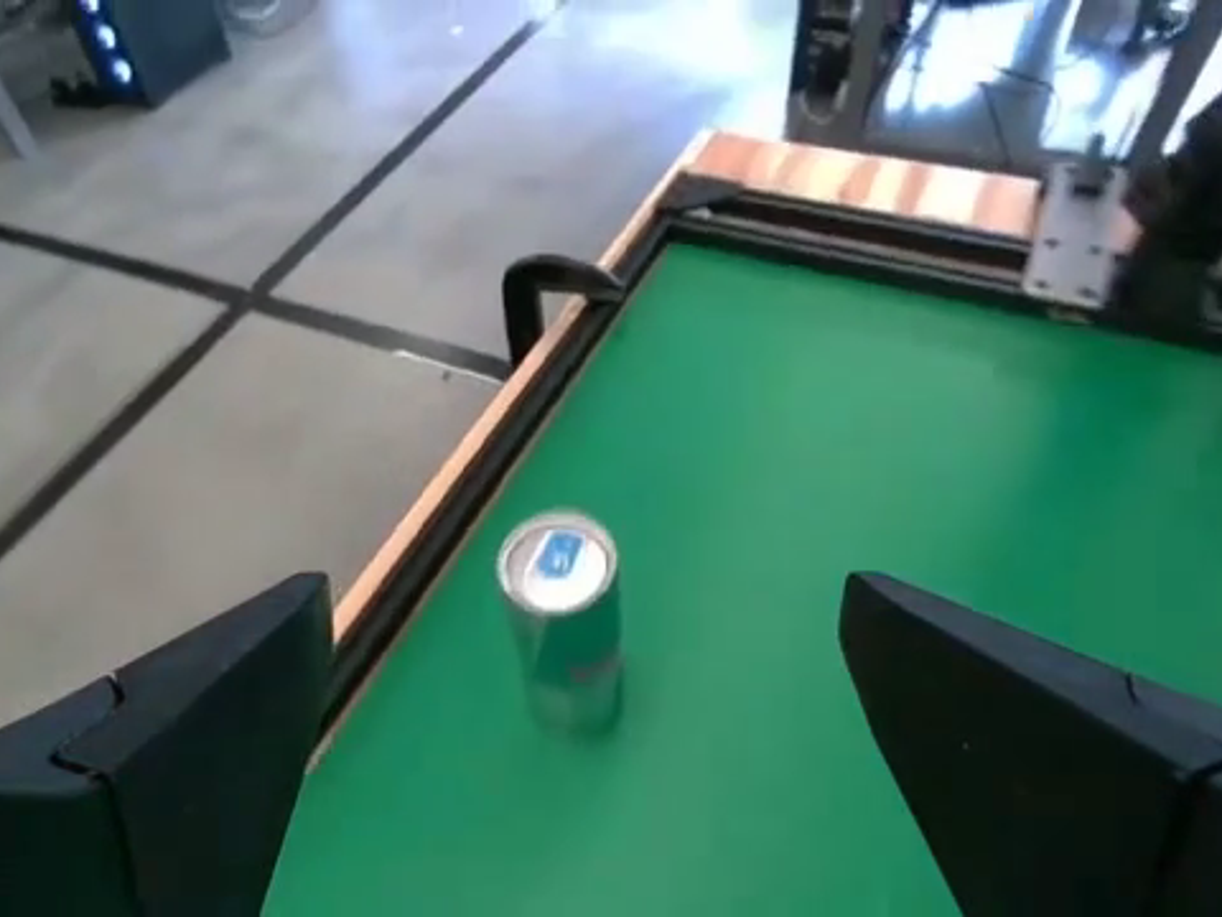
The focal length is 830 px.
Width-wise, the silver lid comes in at 5.1 cm.
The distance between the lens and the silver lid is 36.1 cm.
